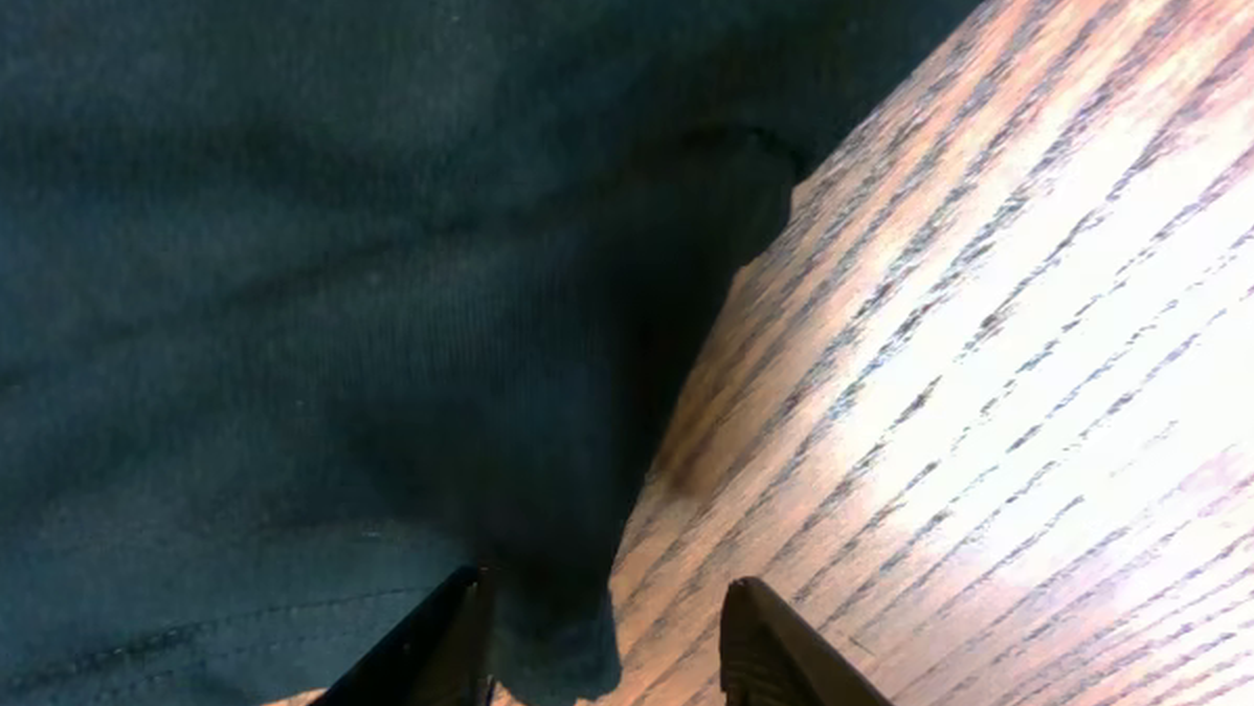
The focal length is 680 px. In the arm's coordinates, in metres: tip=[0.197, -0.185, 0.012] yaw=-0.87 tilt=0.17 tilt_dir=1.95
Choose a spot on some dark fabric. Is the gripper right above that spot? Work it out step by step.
Dark fabric: pixel (356, 216)
Where the gripper would land: (627, 523)
Offset right in the image ~ -0.039 m
Offset up in the image ~ 0.049 m
Image right, in the arm's axes = (cos(yaw), sin(yaw)) = (cos(-0.87), sin(-0.87)) = (0.645, -0.764)
Image up, in the arm's axes = (-sin(yaw), cos(yaw)) = (0.764, 0.645)
Move = offset right * image right + offset up * image up = -0.039 * (0.645, -0.764) + 0.049 * (0.764, 0.645) = (0.012, 0.061) m
Target = tip + move = (0.197, -0.185) + (0.012, 0.061) = (0.209, -0.124) m
Length of the move = sqrt(0.012**2 + 0.061**2) = 0.062 m
Lined up (within 0.02 m)? 0.062 >= 0.02, so no
